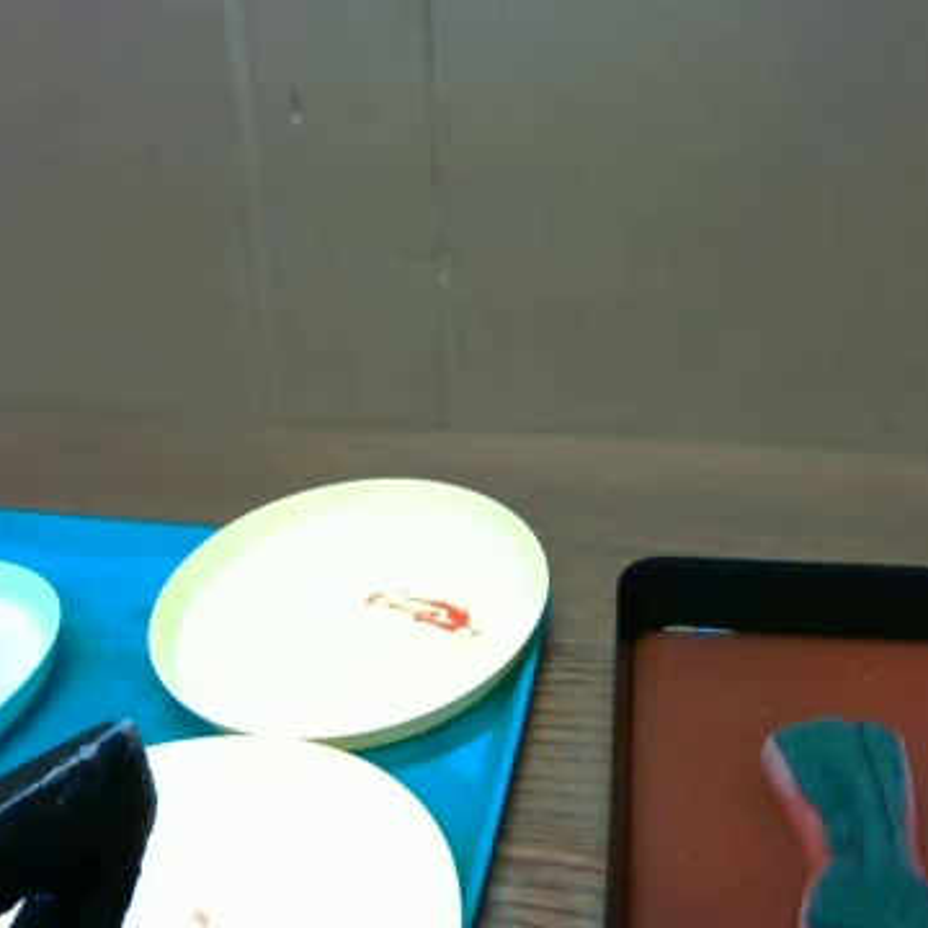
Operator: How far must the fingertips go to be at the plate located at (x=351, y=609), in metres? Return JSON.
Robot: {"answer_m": 0.335}
